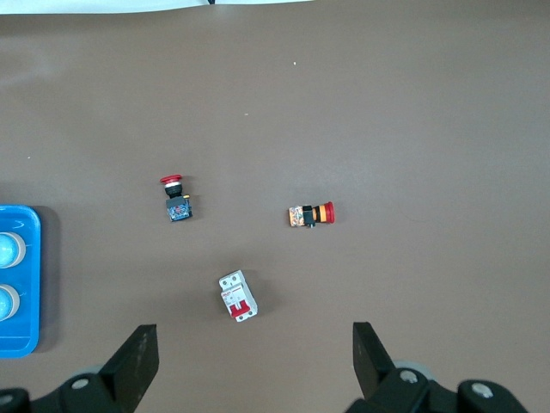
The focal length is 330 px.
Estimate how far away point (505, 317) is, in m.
0.60
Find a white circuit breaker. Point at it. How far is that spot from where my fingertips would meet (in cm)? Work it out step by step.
Where the fingertips would meet: at (254, 329), depth ≈ 16.4 cm
White circuit breaker: at (237, 297), depth ≈ 53.5 cm
Ahead = object depth − fingertip depth = 53.5 − 16.4 = 37.1 cm
Right of the fingertips ≈ -5.2 cm
Down from the fingertips ≈ 8.4 cm
Straight-line distance = √(ahead² + right² + down²) = √(37.1² + (-5.2)² + 8.4²) = 38.4 cm
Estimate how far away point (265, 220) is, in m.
0.60
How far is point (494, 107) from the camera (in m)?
0.60
